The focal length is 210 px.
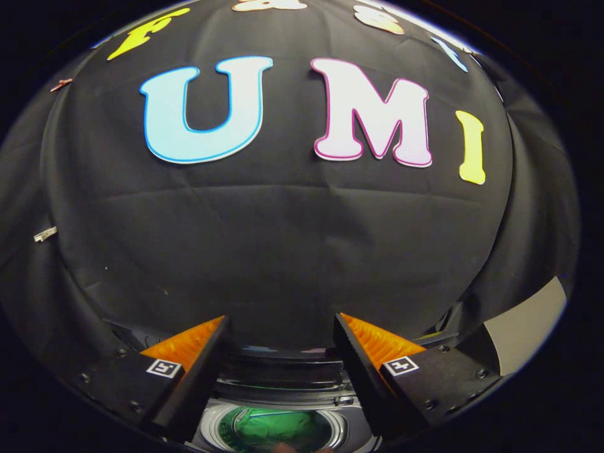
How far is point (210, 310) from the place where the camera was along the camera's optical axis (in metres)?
0.608

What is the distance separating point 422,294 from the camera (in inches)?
27.78

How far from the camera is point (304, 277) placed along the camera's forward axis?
0.594 metres

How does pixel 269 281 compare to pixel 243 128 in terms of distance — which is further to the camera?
pixel 269 281

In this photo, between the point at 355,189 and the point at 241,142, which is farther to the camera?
the point at 355,189

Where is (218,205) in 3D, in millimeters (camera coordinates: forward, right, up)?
(480, -205, 62)

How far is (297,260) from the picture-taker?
570 mm

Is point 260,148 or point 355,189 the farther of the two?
point 355,189

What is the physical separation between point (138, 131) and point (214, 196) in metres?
0.318

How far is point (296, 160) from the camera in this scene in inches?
18.21

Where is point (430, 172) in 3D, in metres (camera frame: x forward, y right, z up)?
(0.519, 0.393, 0.192)

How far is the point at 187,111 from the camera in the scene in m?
0.368

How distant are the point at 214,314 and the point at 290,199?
52.4 cm

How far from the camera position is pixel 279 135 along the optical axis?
43.2 centimetres

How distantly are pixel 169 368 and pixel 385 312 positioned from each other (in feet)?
2.706

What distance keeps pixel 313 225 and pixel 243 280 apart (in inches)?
10.89

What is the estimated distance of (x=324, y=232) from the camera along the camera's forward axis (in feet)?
1.797
